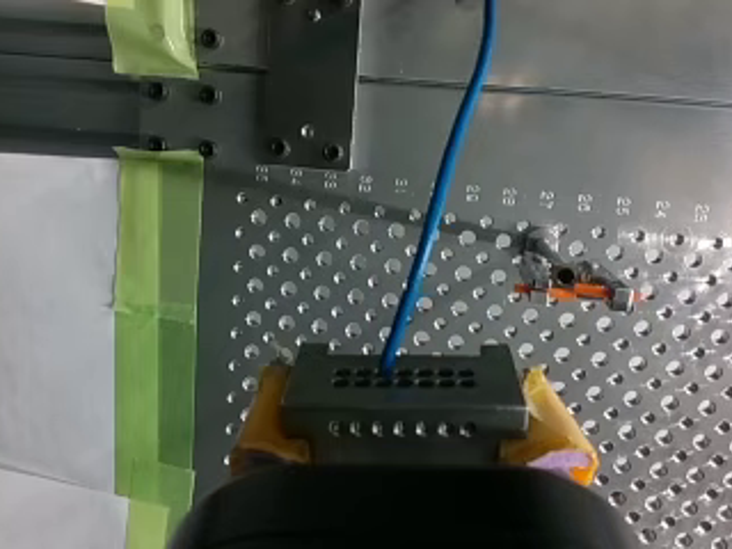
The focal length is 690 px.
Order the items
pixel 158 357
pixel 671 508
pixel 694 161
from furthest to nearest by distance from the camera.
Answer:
pixel 158 357 > pixel 671 508 > pixel 694 161

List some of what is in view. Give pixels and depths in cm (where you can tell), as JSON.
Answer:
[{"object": "blue cable", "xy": [444, 195]}, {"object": "grey connector", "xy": [403, 385]}, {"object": "orange-tipped clip", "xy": [577, 289], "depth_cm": 22.0}]

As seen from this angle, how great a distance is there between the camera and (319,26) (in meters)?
0.374

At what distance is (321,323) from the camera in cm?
40.2

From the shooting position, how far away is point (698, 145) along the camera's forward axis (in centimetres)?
35.4

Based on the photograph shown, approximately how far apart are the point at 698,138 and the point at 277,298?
0.244 metres

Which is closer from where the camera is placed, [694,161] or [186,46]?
[694,161]

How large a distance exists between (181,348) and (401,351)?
13.3 centimetres

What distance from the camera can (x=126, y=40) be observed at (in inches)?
15.47

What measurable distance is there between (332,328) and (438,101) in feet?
0.460

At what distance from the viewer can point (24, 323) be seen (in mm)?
435

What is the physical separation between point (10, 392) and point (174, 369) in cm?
11.2

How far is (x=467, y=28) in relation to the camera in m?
0.365

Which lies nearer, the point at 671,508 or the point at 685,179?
the point at 685,179

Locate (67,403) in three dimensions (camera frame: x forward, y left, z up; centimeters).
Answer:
(43.7, 18.6, -8.1)

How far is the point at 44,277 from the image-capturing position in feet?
1.403

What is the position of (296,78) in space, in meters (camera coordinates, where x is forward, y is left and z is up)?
(0.380, 0.038, 0.106)

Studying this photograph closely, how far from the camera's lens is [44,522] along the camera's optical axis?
1.489ft
